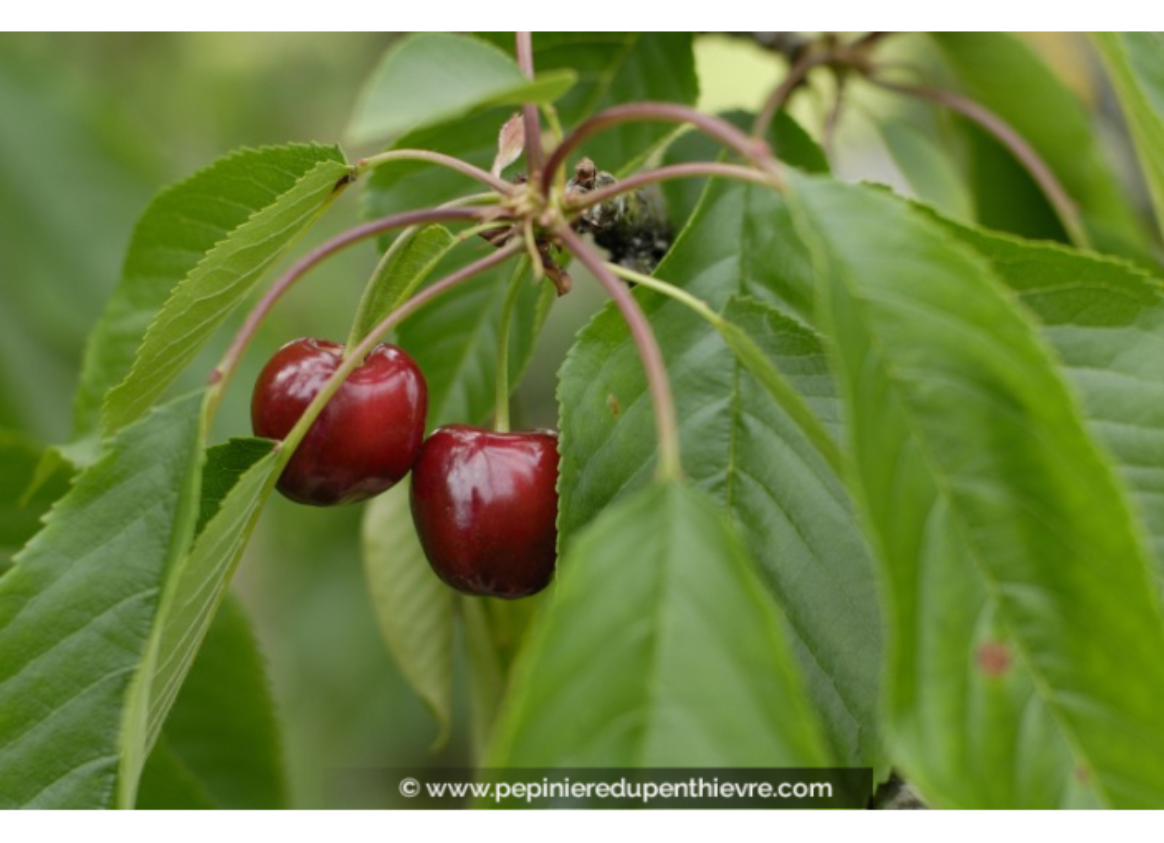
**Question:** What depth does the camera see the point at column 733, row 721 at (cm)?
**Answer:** Its depth is about 23.1 centimeters.

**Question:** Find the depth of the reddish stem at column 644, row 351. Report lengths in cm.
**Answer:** The reddish stem at column 644, row 351 sits about 25.4 centimeters away.

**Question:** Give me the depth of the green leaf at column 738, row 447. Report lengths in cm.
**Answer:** The green leaf at column 738, row 447 sits about 29.1 centimeters away.

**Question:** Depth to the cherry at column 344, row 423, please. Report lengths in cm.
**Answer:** The camera is 28.8 centimeters from the cherry at column 344, row 423.

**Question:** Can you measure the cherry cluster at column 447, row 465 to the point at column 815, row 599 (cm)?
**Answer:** approx 5.5 centimeters

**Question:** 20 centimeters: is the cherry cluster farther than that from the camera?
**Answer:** yes

